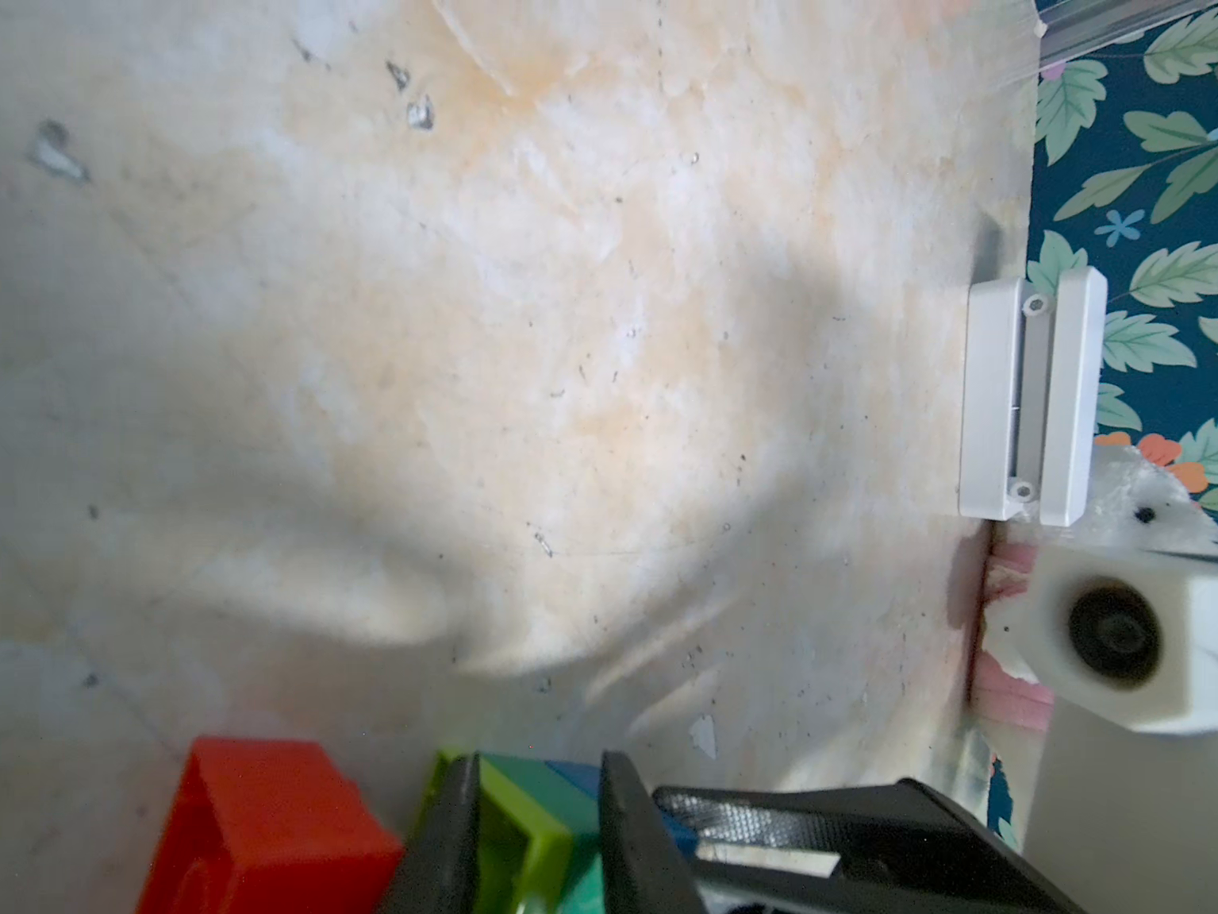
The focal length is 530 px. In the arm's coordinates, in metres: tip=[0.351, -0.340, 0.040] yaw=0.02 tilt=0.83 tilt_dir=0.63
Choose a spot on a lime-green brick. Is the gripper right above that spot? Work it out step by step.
Lime-green brick: pixel (535, 833)
Where the gripper would land: (513, 758)
Gap right in the image ≈ -0.008 m, ignoring height (the point only appears right of the landing spot because of the viewpoint)
Gap up in the image ≈ -0.003 m
Image right, in the arm's axes = (cos(yaw), sin(yaw)) = (cos(0.02), sin(0.02)) = (1.000, 0.020)
Image up, in the arm's axes = (-sin(yaw), cos(yaw)) = (-0.020, 1.000)
Move = gap right * image right + gap up * image up = -0.008 * (1.000, 0.020) + (-0.003) * (-0.020, 1.000) = (-0.008, -0.003) m
Target = tip + move = (0.351, -0.340) + (-0.008, -0.003) = (0.343, -0.343) m
Length of the move = sqrt((-0.008)^2 + (-0.003)^2) = 0.009 m
Lined up (within 0.02 m)? 0.009 < 0.02, so yes
